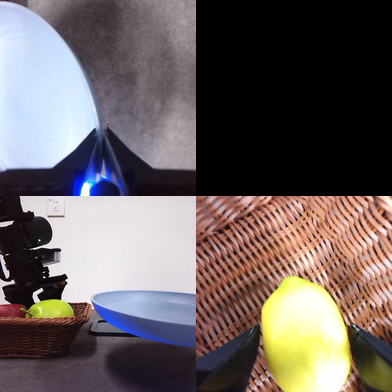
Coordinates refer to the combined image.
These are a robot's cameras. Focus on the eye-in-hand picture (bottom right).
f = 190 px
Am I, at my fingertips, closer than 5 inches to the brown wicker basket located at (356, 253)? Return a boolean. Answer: True
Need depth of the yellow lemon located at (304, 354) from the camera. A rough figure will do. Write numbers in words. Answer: Four inches.
